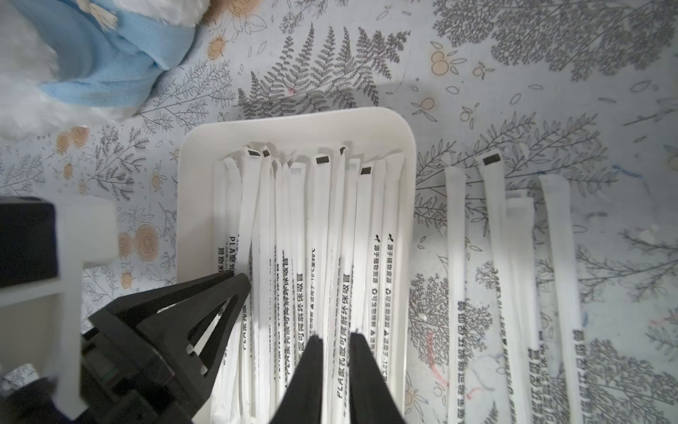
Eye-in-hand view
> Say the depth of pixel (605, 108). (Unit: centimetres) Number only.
13.9
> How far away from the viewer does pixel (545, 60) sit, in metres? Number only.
0.148
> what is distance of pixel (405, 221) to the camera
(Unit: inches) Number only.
6.6
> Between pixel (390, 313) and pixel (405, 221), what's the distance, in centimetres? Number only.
6.3
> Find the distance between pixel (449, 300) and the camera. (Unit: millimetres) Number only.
166
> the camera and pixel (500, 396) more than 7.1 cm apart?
yes
